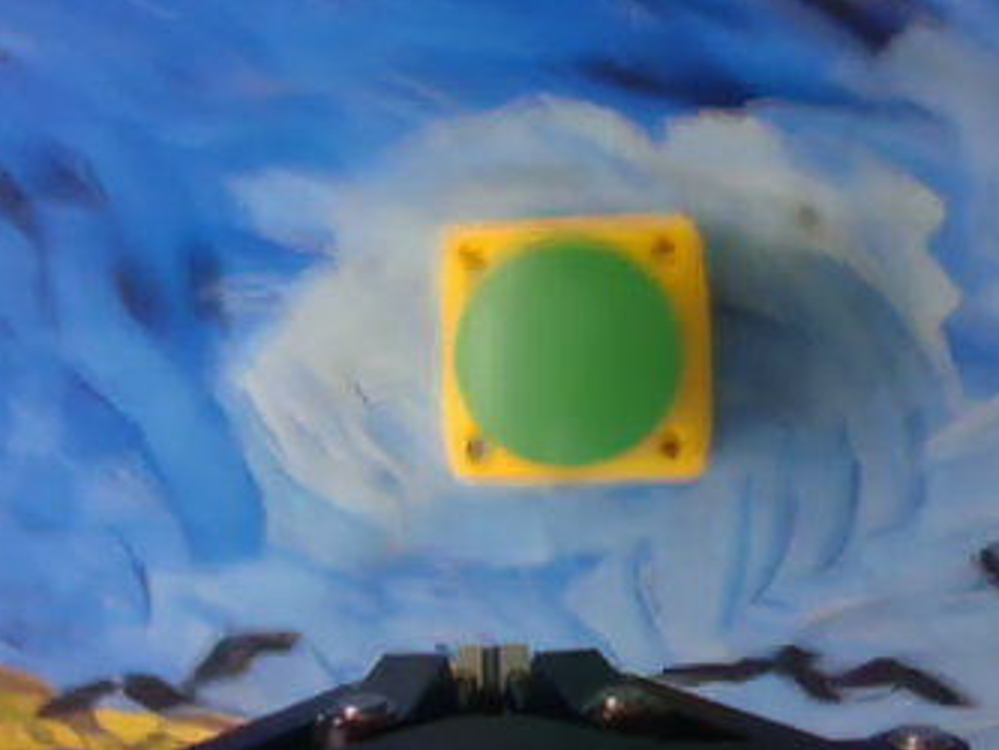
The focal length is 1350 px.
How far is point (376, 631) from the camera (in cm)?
43.2
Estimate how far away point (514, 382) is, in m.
0.34
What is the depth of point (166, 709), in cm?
44.1
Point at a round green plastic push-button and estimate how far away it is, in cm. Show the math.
Pixel: (571, 334)
Opposite edges: (454, 355), (679, 355)
Span in pixels = 679 - 454 = 225 px
Physical span ≈ 5.7 cm
Depth = focal length · physical span / span in pixels = 1350 · 5.7 / 225 = 34.2 cm
